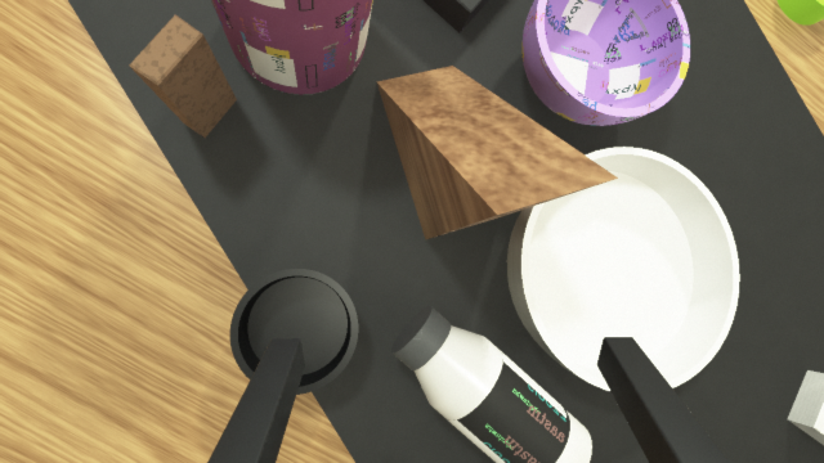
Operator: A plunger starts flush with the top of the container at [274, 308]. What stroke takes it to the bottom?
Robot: 2.0 cm
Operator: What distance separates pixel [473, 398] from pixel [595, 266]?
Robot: 11.4 cm
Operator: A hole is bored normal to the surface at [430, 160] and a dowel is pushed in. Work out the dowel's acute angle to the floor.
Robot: 0 degrees
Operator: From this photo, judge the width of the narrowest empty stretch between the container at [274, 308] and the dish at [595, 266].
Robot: 8.5 cm
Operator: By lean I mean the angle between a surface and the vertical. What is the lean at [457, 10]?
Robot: 1 degree
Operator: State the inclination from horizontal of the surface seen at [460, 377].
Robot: 24 degrees
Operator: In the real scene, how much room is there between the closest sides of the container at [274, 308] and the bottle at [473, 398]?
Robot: 1.8 cm
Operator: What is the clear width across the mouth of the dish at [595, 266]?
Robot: 12.6 cm
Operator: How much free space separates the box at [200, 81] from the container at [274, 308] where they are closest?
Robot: 8.0 cm
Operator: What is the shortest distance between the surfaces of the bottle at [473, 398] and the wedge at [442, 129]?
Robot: 3.5 cm
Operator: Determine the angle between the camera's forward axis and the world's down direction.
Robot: 13 degrees
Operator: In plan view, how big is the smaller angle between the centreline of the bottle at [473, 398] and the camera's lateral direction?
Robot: 41 degrees
